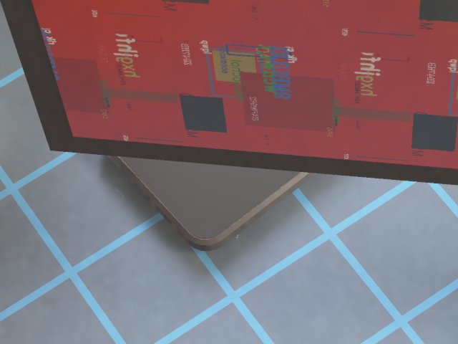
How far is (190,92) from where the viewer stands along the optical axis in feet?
1.506

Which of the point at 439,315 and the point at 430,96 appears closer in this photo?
the point at 430,96

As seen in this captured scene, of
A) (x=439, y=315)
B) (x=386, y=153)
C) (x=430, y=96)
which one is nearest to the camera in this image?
(x=430, y=96)

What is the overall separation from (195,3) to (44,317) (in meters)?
0.229

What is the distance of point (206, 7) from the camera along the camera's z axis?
42.1 centimetres

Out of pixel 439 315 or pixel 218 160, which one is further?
pixel 439 315

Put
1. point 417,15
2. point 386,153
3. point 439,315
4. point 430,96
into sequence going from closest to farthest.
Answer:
1. point 417,15
2. point 430,96
3. point 386,153
4. point 439,315

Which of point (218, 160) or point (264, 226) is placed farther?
point (264, 226)

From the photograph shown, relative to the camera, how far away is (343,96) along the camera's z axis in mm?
450

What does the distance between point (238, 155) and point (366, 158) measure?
3.9 cm

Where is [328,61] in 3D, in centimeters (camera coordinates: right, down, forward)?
(2.6, -2.9, 43.6)

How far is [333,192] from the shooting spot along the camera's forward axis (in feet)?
2.084

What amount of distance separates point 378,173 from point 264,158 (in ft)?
0.112

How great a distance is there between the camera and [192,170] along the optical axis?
63.5cm

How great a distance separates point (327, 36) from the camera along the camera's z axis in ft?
1.394

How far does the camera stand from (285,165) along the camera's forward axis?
0.490m

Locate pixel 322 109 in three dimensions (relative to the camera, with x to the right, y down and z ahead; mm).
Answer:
(26, -18, 458)

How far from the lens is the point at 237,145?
48.3cm

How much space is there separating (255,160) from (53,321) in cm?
15.8

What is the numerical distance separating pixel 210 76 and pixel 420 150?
0.066 meters

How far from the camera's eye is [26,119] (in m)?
0.661

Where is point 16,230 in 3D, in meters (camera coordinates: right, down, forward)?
(-0.083, 0.023, 0.637)

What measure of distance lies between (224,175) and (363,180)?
54 mm
